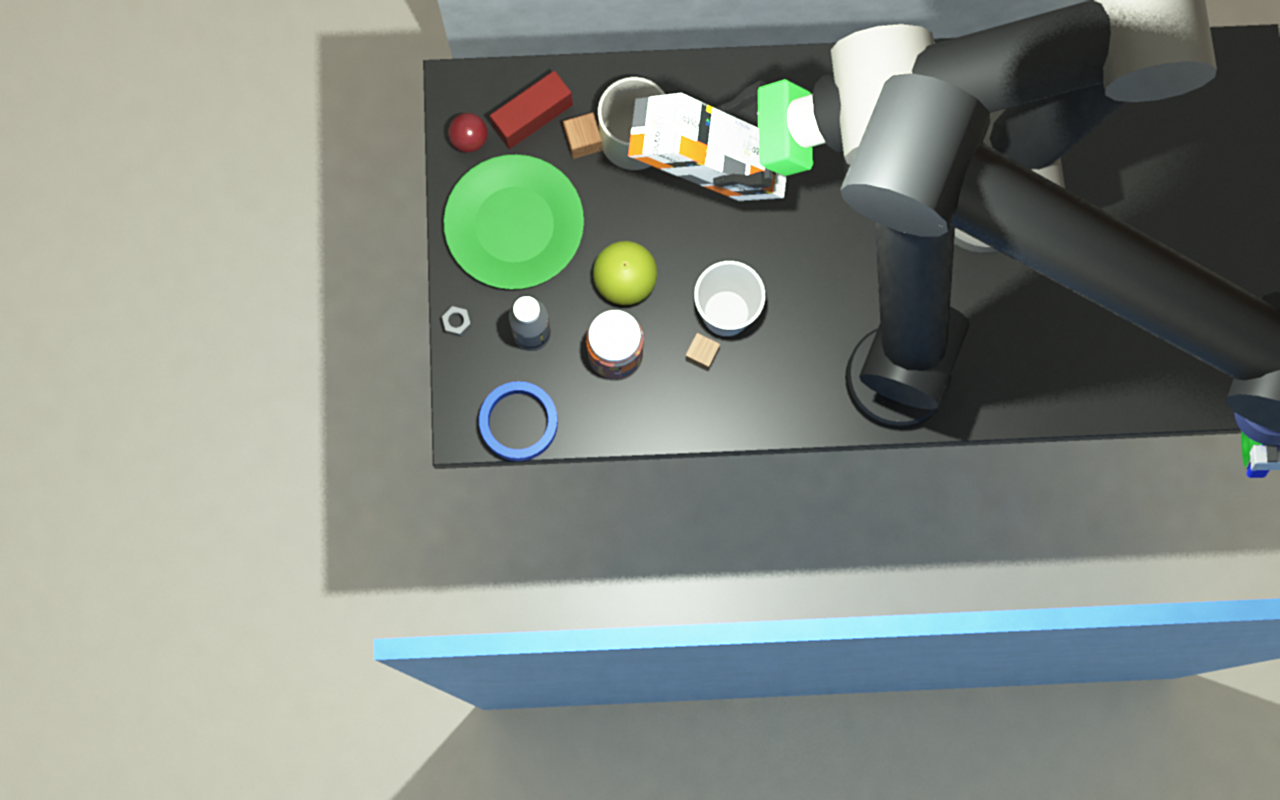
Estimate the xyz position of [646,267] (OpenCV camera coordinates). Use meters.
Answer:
(0.008, -0.165, 2.368)

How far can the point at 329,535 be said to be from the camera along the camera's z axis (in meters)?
3.20

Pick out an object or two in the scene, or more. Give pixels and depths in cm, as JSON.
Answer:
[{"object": "nut", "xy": [453, 313], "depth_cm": 241.1}]

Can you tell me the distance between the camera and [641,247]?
93.78 inches

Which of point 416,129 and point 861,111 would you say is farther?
point 416,129

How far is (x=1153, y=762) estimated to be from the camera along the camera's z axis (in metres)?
3.12

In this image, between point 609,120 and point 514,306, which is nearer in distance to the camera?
point 514,306

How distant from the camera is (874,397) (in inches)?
93.23

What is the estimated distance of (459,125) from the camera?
2.42 m

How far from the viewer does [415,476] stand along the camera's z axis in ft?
10.56

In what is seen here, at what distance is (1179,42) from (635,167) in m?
0.81

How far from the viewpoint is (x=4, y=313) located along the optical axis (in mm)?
3274

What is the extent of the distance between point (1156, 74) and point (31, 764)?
2165 millimetres

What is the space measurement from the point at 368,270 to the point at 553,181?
0.92 meters

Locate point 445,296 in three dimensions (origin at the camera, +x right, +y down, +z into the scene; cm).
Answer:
(-24.9, -13.2, 242.9)

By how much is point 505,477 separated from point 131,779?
2.583ft

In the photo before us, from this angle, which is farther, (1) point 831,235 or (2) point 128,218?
(2) point 128,218

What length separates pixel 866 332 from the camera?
2420mm
